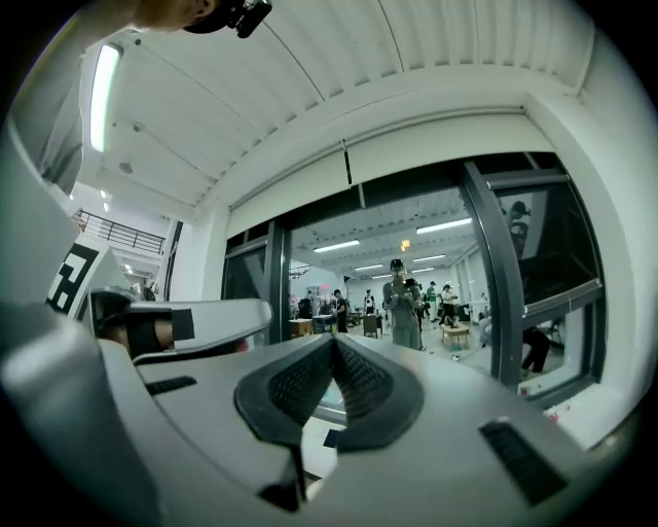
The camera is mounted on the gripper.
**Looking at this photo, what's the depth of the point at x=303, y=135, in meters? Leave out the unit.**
1.087

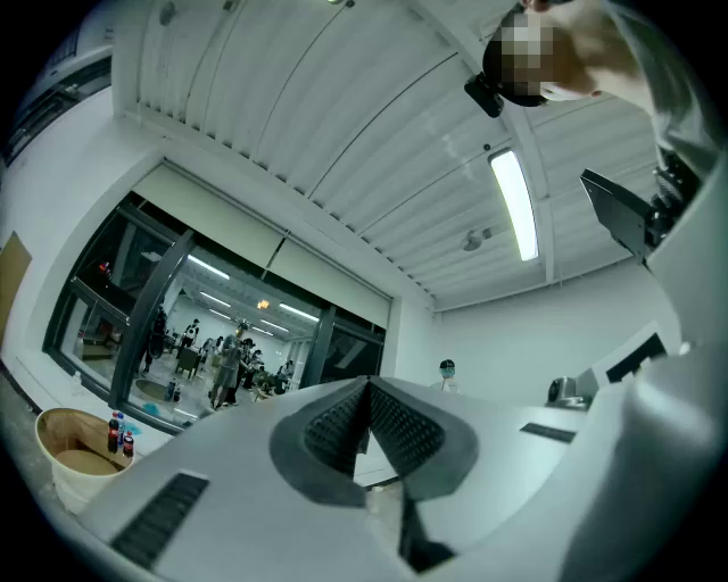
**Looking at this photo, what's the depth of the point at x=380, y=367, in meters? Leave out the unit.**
2.178

